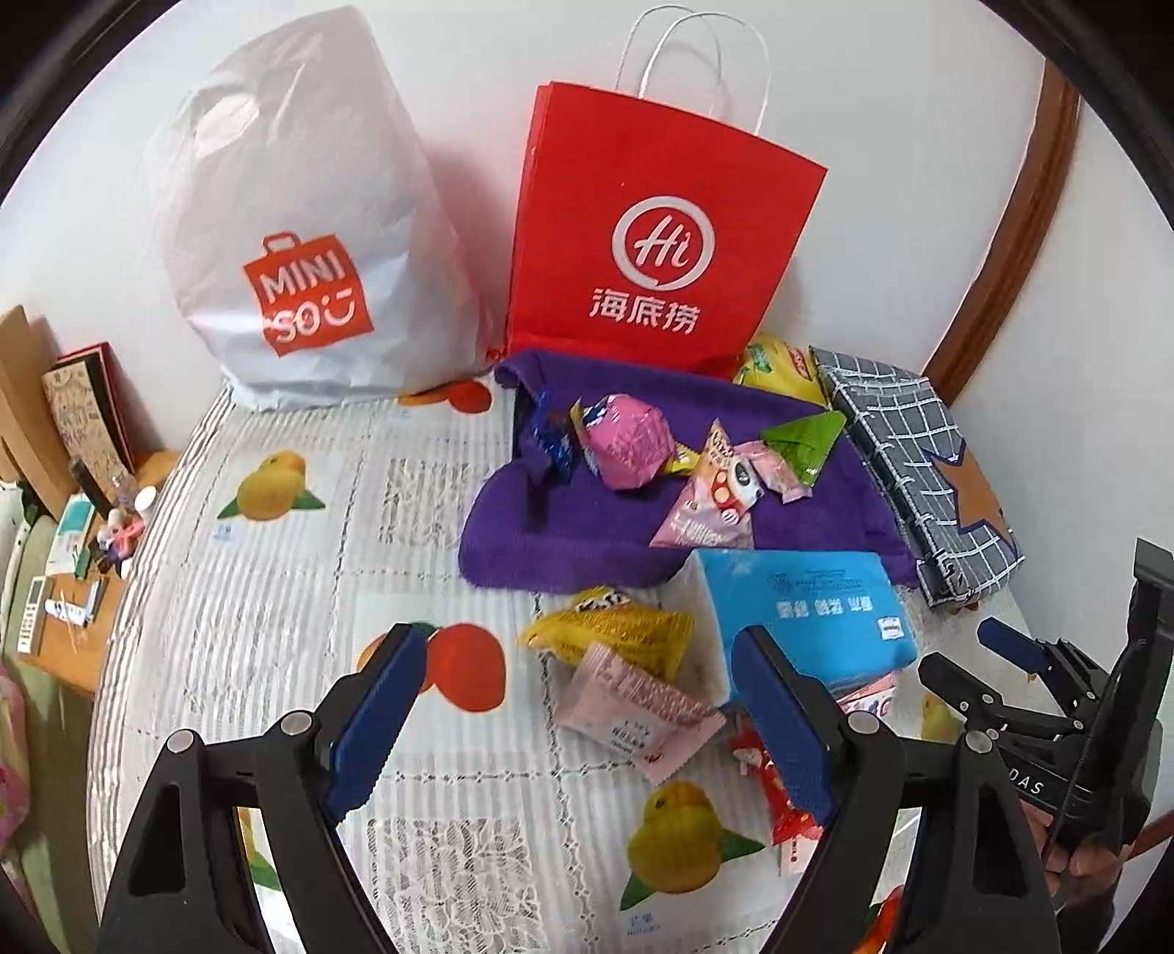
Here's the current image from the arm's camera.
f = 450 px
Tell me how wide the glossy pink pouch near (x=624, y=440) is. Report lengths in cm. about 6.1 cm
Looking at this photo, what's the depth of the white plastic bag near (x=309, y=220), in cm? about 20.4 cm
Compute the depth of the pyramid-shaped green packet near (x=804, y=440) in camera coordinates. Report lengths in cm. about 34.4 cm
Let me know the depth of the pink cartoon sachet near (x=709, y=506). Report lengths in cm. about 28.6 cm
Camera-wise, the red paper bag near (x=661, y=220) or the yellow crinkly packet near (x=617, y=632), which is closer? the yellow crinkly packet
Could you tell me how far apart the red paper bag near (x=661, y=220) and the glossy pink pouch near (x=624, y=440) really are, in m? about 0.182 m
